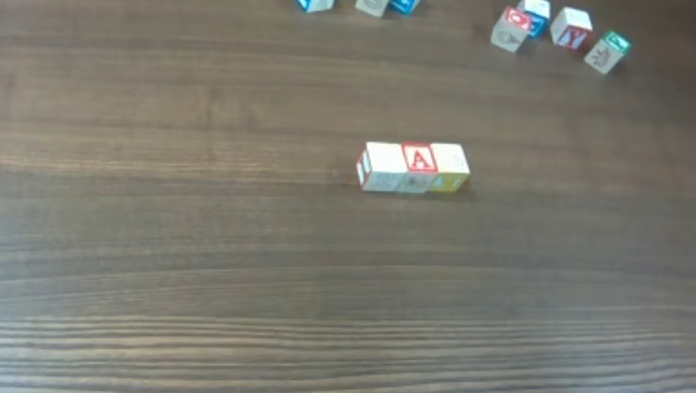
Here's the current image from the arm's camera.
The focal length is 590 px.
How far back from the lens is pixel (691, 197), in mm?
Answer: Maybe 628 millimetres.
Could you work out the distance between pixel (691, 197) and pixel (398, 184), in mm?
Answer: About 321 millimetres apart.
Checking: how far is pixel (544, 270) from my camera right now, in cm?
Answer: 51.7 centimetres from the camera.
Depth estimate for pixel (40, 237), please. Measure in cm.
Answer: Roughly 39.4 centimetres.
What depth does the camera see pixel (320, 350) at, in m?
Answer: Looks like 0.412 metres.
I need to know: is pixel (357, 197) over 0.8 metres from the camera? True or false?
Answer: false
